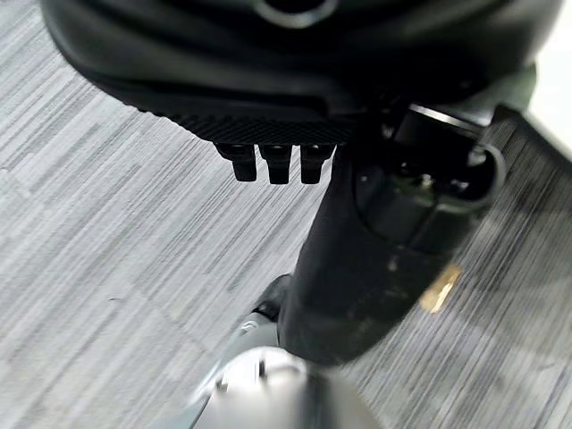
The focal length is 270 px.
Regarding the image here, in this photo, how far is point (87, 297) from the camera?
0.633m

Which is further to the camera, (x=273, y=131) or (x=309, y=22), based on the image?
(x=273, y=131)

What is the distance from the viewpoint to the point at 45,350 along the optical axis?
0.620 m

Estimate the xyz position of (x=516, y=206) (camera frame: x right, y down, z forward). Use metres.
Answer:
(0.482, -0.040, 0.603)

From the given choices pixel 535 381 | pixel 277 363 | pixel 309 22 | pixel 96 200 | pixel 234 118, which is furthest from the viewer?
pixel 96 200

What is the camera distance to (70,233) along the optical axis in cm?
66.4

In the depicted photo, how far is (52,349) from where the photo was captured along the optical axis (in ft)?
2.032

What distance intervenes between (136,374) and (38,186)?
547 millimetres

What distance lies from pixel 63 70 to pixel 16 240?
1.719 feet

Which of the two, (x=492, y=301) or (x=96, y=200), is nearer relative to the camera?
(x=492, y=301)

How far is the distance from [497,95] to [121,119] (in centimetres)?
89.2

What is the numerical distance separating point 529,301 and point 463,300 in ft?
0.432

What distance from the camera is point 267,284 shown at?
1.953 ft

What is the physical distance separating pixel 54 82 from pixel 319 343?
111.7 centimetres

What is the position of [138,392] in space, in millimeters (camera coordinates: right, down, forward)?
(-347, 361, 584)

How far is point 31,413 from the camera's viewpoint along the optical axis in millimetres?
593

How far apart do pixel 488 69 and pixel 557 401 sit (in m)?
0.752

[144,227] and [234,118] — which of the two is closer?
[234,118]

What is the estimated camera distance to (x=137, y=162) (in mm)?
691

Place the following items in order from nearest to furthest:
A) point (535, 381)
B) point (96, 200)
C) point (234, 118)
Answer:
point (234, 118)
point (535, 381)
point (96, 200)

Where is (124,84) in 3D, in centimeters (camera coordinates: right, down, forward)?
(-3.3, -2.6, 5.1)

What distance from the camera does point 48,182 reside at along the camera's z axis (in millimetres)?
703

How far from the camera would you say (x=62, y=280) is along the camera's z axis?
0.644m
